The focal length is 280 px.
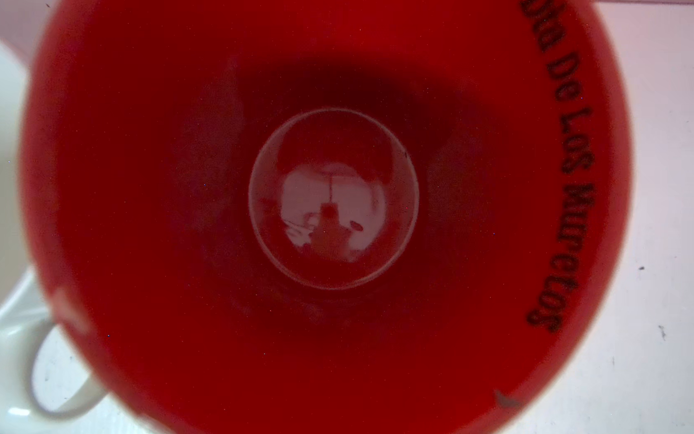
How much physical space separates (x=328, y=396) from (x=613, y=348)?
187mm

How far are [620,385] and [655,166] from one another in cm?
12.1

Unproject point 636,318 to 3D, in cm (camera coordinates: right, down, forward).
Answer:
(16.7, 5.4, 16.2)

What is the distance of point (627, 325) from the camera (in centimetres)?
16.3

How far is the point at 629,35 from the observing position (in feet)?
0.529

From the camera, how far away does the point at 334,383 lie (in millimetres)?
73

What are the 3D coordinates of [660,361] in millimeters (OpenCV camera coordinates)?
(180, 77, 162)

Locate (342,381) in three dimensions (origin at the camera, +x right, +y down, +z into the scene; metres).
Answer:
(-0.001, 0.042, 0.078)

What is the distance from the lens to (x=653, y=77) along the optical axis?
0.161m

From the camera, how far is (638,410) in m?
0.163

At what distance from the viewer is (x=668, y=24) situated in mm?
161

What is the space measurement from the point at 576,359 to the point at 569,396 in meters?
0.020

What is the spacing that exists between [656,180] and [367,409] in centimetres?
20.9

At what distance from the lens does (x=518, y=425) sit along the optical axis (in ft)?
0.542

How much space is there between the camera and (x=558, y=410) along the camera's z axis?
16.4 cm

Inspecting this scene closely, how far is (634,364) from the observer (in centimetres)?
16.3

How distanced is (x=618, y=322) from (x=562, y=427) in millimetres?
66
